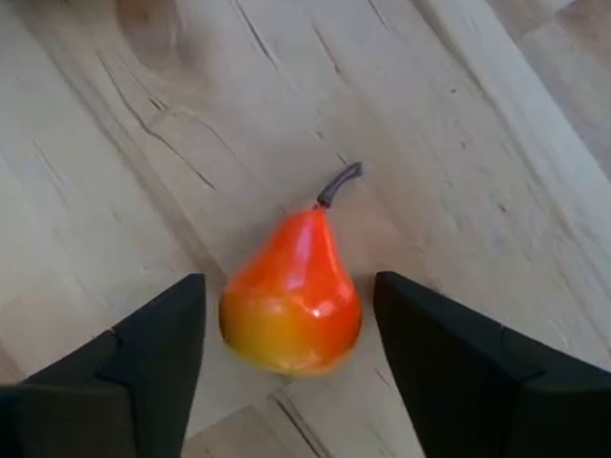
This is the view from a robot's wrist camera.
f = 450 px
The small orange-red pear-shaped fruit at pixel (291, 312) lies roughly 1.6 centimeters from the fingertips.
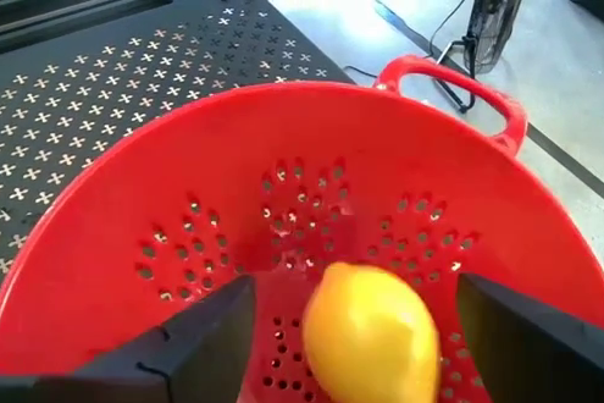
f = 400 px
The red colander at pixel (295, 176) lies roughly 6.2 centimeters from the fingertips.
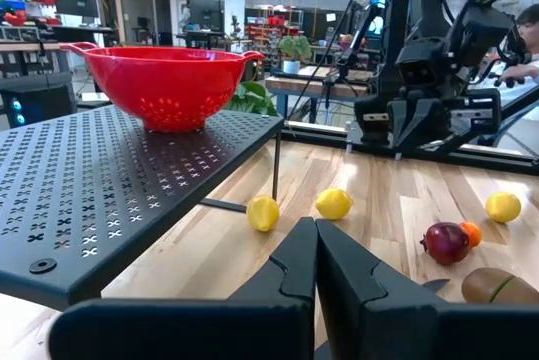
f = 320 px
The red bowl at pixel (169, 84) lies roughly 21.8 centimeters from the fingertips.
